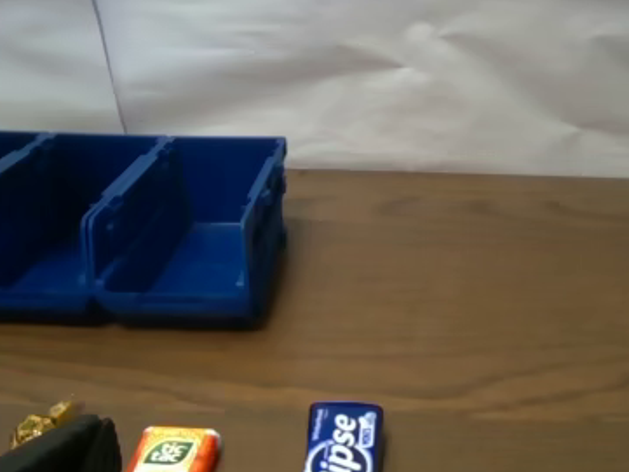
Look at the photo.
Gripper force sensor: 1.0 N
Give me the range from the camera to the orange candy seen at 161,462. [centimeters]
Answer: Around 27.7 cm
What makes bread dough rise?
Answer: Yeast
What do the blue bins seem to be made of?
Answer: The blue bins seem to be made of plastic.
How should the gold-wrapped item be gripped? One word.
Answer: Gently
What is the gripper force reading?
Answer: 1.0 N
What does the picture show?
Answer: Blue open bins stand on a brown wood-look surface, with a gold-wrapped item, an orange Tic Tac pack and a dark blue mint tin in front of them.
